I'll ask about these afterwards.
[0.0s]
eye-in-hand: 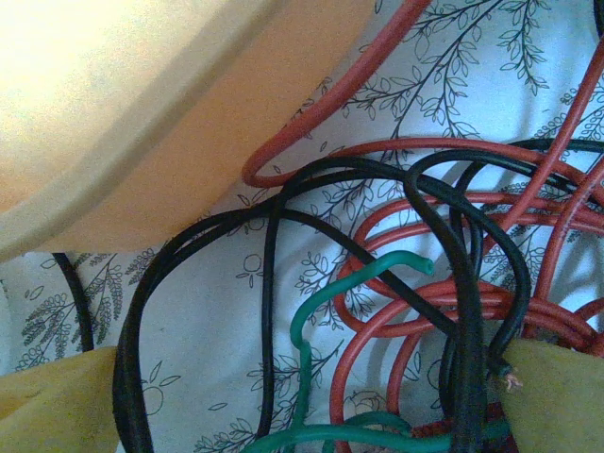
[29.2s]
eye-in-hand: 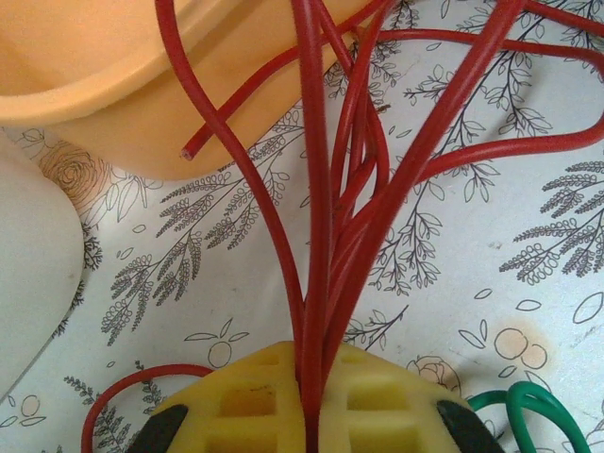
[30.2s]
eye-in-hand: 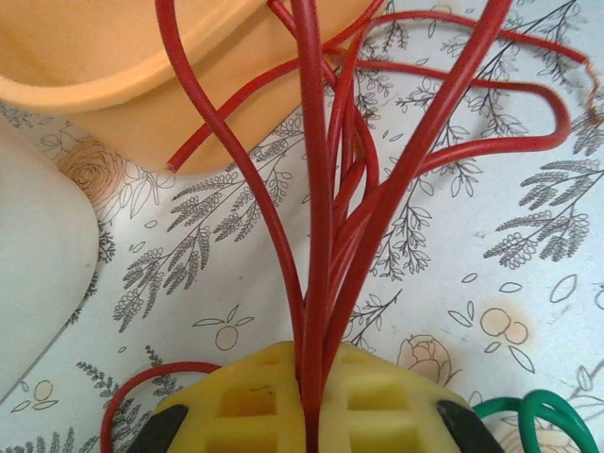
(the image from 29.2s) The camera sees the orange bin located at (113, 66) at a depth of seventy-six millimetres.
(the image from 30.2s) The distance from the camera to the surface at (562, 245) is one hundred fifteen millimetres.
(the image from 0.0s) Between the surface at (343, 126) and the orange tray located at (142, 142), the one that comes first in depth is the orange tray located at (142, 142).
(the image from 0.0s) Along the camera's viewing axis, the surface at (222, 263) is one hundred sixteen millimetres out.
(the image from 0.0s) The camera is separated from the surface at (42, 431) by sixty-four millimetres.
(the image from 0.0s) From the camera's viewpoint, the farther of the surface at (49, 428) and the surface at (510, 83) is the surface at (510, 83).
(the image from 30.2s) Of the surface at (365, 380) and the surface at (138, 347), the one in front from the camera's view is the surface at (365, 380).
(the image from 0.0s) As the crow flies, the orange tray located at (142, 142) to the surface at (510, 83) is one hundred twelve millimetres.
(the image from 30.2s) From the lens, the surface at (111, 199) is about one hundred fifty-nine millimetres away.
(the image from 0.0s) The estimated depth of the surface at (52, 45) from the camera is one hundred thirty-four millimetres.
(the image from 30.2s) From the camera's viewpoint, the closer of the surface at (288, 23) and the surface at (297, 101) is the surface at (288, 23).
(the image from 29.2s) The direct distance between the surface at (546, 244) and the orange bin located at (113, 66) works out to one hundred twenty-one millimetres.
